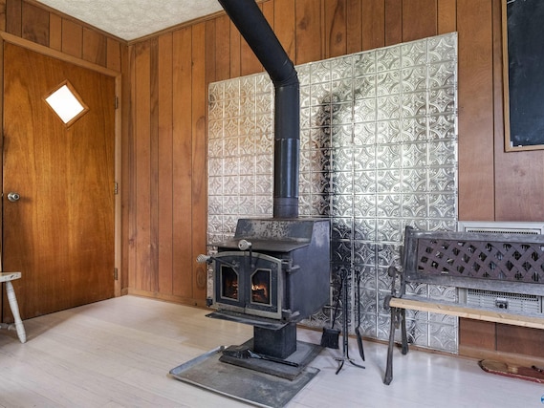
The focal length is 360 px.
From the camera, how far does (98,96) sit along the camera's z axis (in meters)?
3.30

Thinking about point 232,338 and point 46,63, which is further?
point 46,63

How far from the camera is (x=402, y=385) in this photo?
5.82ft

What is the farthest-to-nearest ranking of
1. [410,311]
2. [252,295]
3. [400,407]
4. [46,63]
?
[46,63]
[410,311]
[252,295]
[400,407]

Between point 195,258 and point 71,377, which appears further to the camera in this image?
point 195,258

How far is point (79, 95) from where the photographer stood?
3140 mm

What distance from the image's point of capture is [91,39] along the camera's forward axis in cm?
324

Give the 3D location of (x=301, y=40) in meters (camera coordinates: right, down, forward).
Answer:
(0.22, -1.20, 2.62)

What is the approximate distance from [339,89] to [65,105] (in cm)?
230

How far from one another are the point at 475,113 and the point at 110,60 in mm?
3147

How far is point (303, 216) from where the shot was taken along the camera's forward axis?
259 centimetres

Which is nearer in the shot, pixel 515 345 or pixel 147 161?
pixel 515 345

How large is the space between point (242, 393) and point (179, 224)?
1826 mm

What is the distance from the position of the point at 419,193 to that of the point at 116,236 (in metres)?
2.75

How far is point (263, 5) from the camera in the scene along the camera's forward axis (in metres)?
2.76

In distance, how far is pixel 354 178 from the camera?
240 cm

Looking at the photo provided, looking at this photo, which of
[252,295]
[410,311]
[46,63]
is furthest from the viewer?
[46,63]

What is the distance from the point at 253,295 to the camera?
6.15ft

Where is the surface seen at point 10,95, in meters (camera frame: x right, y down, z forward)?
(-1.97, -0.82, 2.70)

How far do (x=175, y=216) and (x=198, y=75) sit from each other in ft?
4.12

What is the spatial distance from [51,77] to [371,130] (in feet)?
8.54

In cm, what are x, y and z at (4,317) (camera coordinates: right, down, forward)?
(-198, 84, 265)

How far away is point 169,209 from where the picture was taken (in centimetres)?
327
